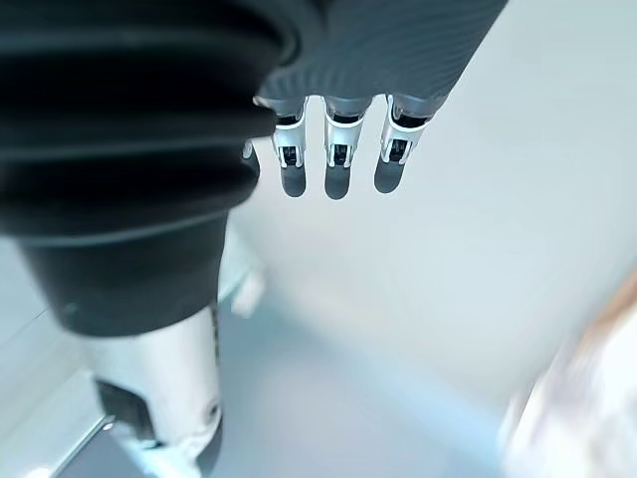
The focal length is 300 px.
how far past point column 192, row 331 is point column 363, row 274, depth-wise
(Unit: cm) Format: JSON
Answer:
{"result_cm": 68.1}
More than 100 cm between the camera and point column 535, row 285? Format: JSON
Answer:
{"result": false}
Report the depth value at point column 437, row 224. (Unit: cm) Format: JSON
Answer:
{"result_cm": 65.3}
Say the depth of point column 498, row 192. (Unit: cm) Format: JSON
Answer:
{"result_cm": 56.5}
what's the real distance point column 437, row 224 to point column 14, row 68
(Unit: cm) Format: JSON
Answer:
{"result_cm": 68.9}
quick check: point column 516, row 329 or point column 14, row 68 closer to cam? Format: JSON
Answer:
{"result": "point column 14, row 68"}
Find the distance between point column 535, row 285 and point column 516, row 329. (Unit: cm) Format: JSON
Answer:
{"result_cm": 12.3}
Point column 192, row 331 from point column 498, row 192, distance? (Unit: cm) Format: JSON
Answer:
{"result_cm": 61.6}
